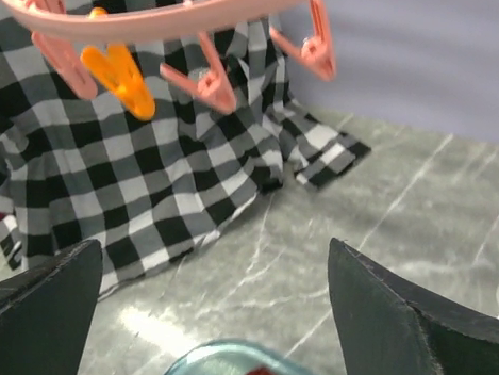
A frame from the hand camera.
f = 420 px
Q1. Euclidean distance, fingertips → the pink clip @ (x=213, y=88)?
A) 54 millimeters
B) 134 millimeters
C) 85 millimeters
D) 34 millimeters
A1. B

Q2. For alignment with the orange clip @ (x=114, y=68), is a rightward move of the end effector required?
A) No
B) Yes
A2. A

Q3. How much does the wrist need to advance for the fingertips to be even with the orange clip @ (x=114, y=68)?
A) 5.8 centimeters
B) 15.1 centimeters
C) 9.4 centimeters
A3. B

